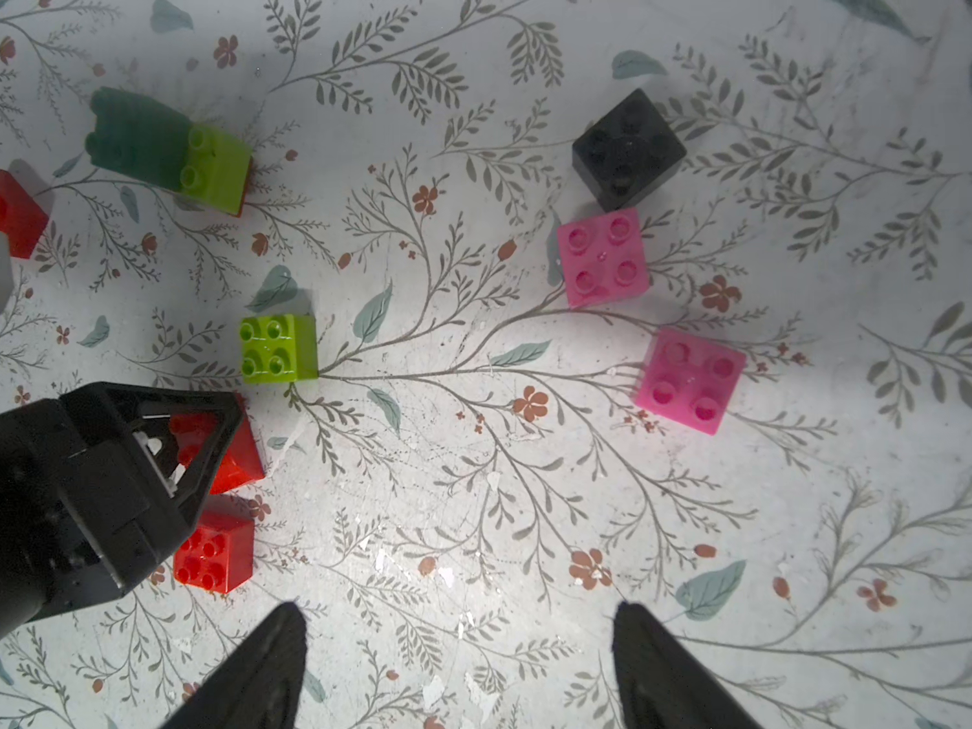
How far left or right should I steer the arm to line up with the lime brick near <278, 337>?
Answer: 9.2 cm to the left to line up with the lime brick near <278, 337>.
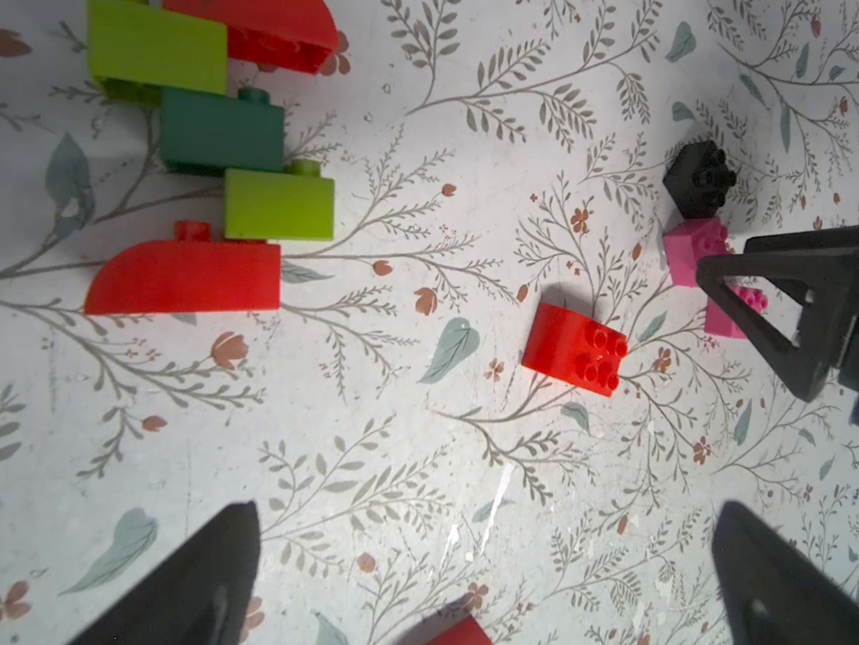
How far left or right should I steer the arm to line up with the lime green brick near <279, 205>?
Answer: 6.2 cm to the left to line up with the lime green brick near <279, 205>.
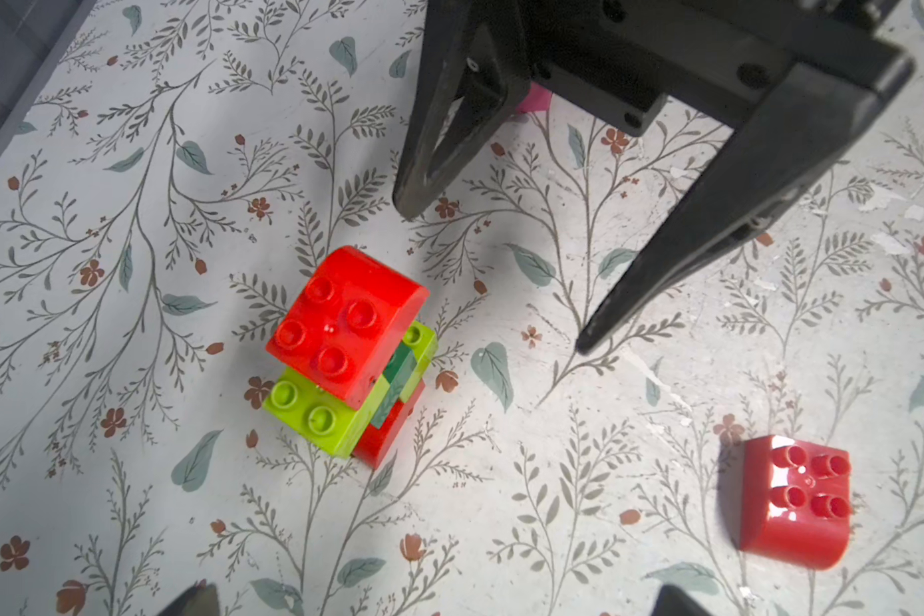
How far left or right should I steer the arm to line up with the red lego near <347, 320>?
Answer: 2.5 cm to the left to line up with the red lego near <347, 320>.
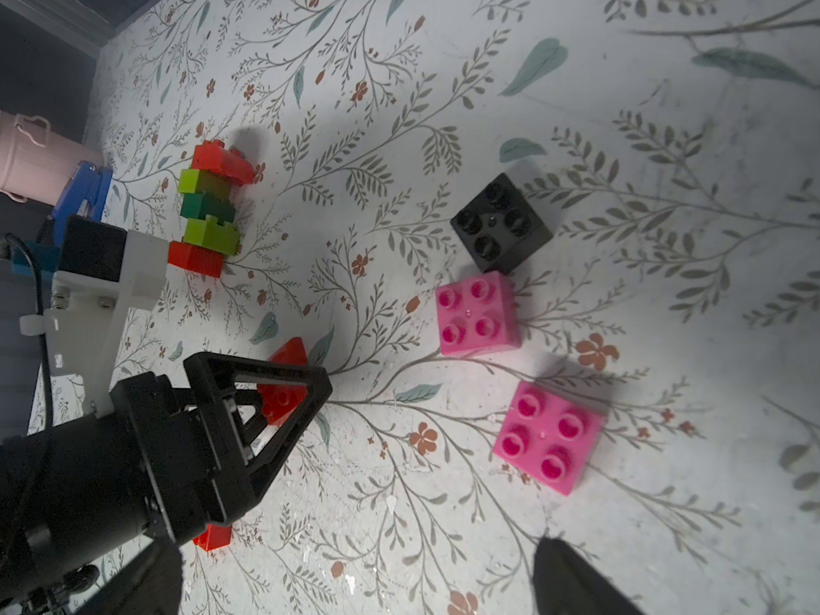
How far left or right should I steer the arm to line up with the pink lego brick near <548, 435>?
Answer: 7.3 cm to the right to line up with the pink lego brick near <548, 435>.
